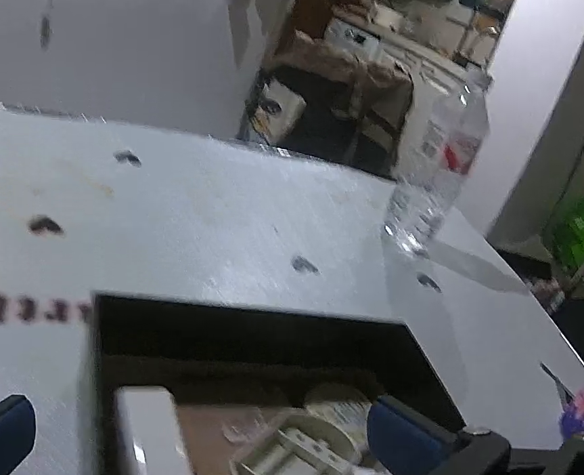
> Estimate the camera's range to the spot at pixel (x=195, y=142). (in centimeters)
61.9 cm.
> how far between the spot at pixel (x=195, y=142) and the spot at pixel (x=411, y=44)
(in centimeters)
217.9 cm.
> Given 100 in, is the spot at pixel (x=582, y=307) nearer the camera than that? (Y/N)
Y.
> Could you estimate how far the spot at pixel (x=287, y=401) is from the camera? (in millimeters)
291 mm.
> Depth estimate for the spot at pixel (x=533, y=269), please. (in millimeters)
1901 mm.
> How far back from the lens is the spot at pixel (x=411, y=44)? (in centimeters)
246.1 cm.
